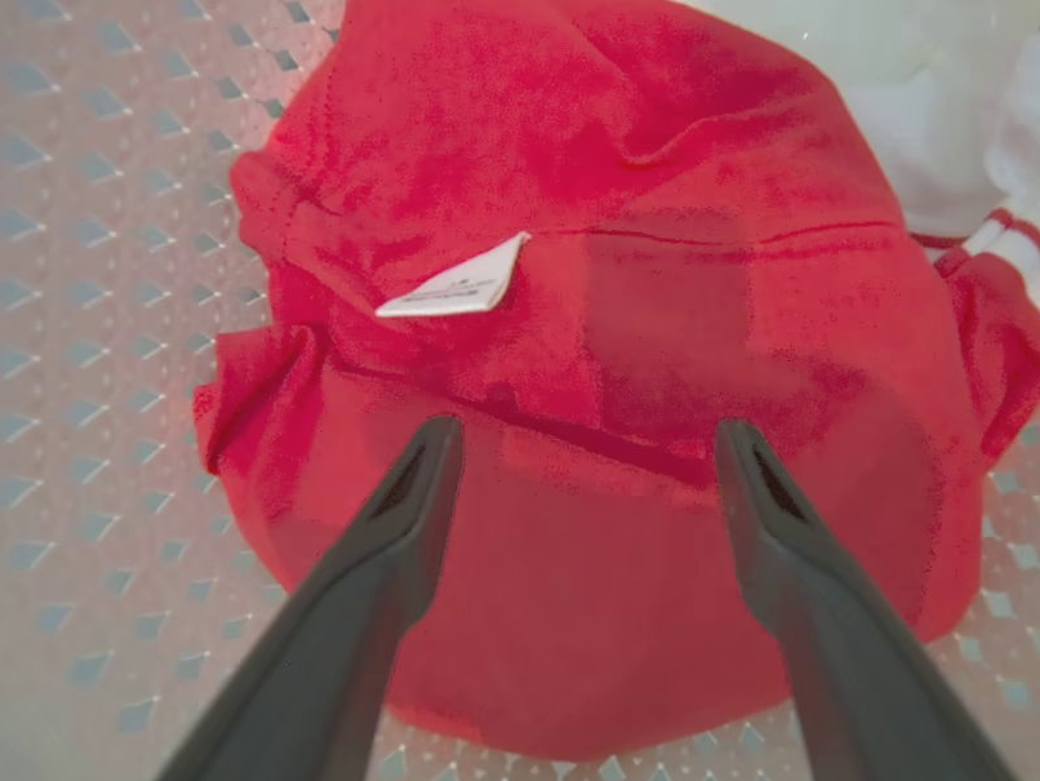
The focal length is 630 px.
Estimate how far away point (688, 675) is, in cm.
15.4
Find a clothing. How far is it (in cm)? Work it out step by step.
Pixel: (623, 347)
Edges: (476, 740), (729, 25)
Apparent span = √((729 - 476)² + (740 - 25)²) = 758 px
True span ≈ 19.8 cm
Depth = focal length × true span / apparent span = 630 × 19.8 / 758 = 16.5 cm
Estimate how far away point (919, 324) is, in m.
0.147
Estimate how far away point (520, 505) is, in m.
0.156
